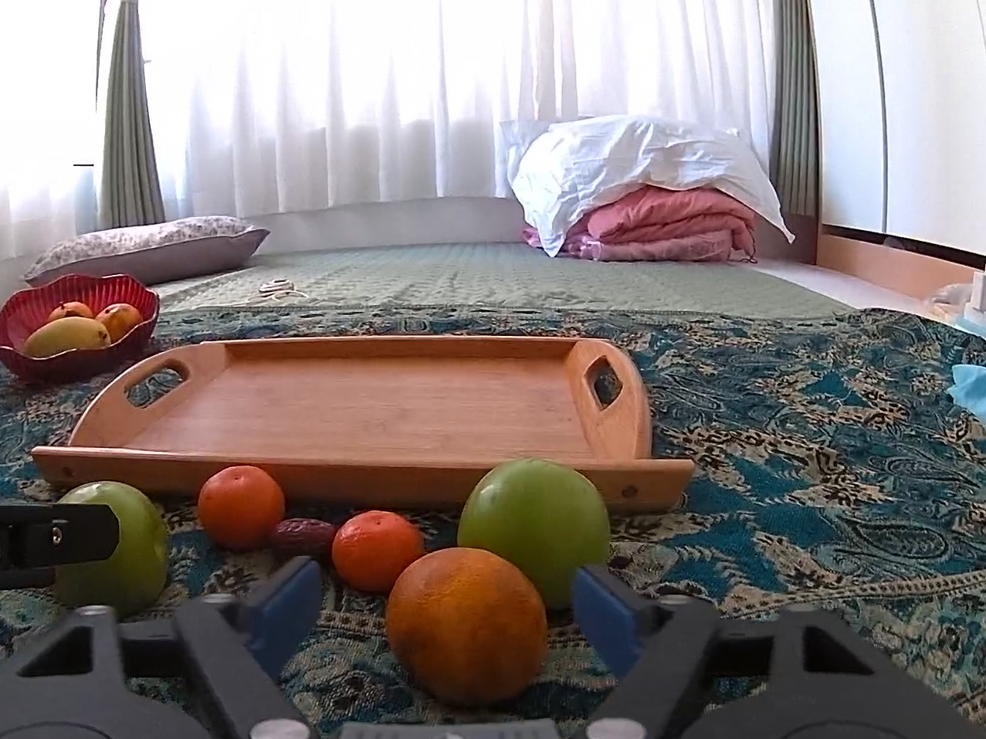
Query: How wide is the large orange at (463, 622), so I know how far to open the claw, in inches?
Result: 1.9 in
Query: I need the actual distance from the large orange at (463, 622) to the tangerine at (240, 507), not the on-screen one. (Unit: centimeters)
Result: 13.2 cm
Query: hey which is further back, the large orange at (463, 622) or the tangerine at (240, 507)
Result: The tangerine
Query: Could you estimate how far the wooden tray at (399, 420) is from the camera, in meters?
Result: 0.367 m
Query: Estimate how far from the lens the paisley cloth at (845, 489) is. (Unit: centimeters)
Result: 27.1 cm
